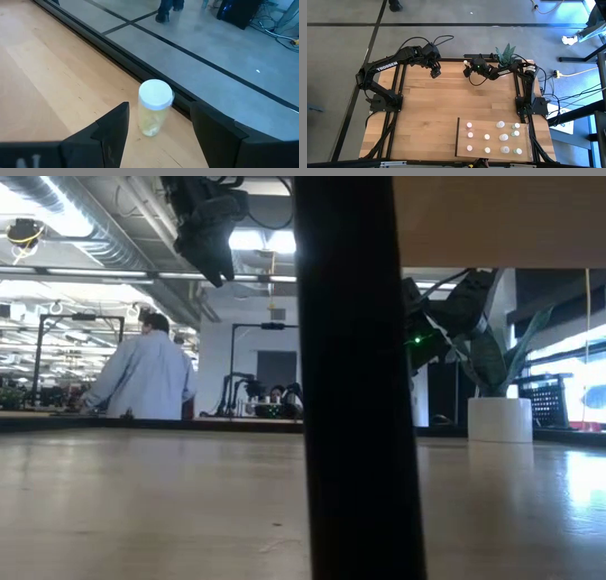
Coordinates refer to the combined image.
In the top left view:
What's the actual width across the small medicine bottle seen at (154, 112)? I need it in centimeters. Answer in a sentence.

Width-wise, the small medicine bottle seen at (154, 112) comes in at 2.6 cm.

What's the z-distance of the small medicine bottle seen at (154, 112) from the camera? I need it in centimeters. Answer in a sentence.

The small medicine bottle seen at (154, 112) is at a depth of 12.0 cm.

